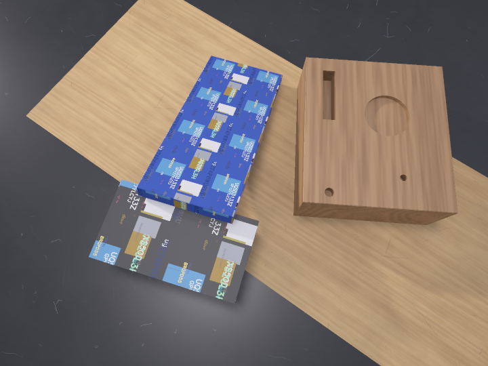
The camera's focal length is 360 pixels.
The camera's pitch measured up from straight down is 17°.
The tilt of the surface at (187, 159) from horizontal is 18°.
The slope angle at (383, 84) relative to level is 0°.
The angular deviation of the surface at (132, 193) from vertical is 90°.
